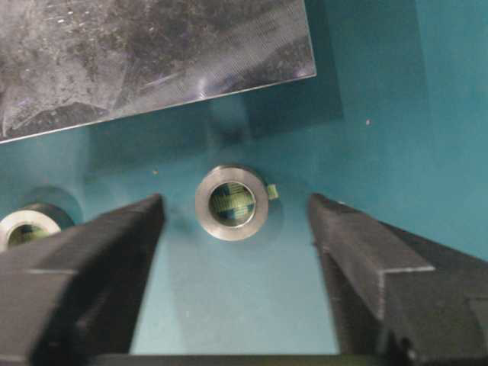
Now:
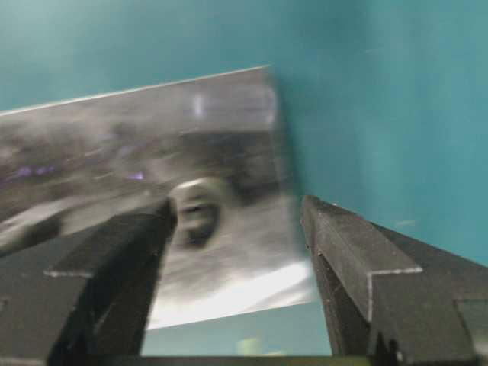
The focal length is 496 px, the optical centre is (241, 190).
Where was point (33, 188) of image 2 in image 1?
out of view
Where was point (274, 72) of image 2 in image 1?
out of view
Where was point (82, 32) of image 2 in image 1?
out of view
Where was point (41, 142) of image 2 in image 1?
out of view
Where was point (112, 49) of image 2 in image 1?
out of view
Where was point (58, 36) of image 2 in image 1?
out of view
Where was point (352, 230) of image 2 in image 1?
on the gripper
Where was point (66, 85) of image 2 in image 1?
out of view
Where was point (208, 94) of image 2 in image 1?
out of view
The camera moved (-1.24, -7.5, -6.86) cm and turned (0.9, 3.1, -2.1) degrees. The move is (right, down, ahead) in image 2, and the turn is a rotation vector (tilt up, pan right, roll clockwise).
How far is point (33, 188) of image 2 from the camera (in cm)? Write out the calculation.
Match in image 1: out of view, so can't triangulate
Depth ≈ 19.7 cm
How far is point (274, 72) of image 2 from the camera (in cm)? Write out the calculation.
Match in image 1: out of view, so can't triangulate
Depth ≈ 21.4 cm
